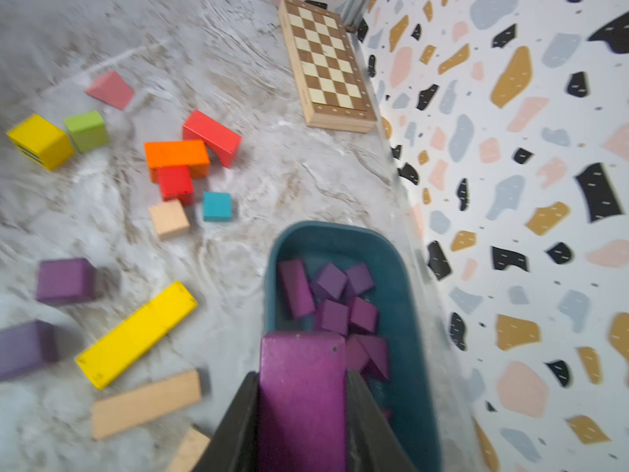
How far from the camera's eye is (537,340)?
1.053 feet

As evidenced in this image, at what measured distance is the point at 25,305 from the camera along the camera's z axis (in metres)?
0.20

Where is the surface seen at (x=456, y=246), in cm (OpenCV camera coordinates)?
(21.1, 1.5, 40.5)

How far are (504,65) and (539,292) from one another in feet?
0.87

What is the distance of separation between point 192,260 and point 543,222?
0.39 meters

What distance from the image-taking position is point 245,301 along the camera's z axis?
278 mm

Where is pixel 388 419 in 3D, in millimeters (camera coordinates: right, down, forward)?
(77, 179, 283)

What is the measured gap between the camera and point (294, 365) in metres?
0.09

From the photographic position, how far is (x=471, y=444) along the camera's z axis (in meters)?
0.36

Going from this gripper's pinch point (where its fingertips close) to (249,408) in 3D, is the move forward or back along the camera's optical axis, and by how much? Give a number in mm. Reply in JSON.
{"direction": "back", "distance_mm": 21}

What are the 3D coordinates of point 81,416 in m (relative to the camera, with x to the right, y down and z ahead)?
(-0.178, 0.128, 0.194)

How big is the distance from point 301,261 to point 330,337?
0.23 meters

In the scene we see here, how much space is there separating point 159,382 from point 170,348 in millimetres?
29

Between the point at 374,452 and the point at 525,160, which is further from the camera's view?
the point at 525,160

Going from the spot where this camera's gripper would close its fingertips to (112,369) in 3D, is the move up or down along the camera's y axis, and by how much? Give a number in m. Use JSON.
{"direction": "down", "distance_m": 0.047}

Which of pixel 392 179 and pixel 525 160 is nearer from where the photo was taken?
pixel 525 160

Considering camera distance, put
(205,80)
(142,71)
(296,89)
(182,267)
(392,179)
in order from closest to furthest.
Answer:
(182,267), (142,71), (205,80), (296,89), (392,179)

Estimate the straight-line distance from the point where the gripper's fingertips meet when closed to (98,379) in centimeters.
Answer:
19.6

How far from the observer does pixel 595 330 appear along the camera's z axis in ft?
0.92

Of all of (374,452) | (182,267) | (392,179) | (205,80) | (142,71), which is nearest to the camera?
(374,452)

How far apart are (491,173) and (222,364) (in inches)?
15.40

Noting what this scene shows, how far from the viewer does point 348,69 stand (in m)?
0.46

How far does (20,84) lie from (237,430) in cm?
38.5

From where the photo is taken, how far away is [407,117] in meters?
0.48

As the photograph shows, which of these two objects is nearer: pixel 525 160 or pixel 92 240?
pixel 92 240

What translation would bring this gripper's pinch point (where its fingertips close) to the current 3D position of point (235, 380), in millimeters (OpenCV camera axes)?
(-72, 78, 153)

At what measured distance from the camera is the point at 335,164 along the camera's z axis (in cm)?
40.8
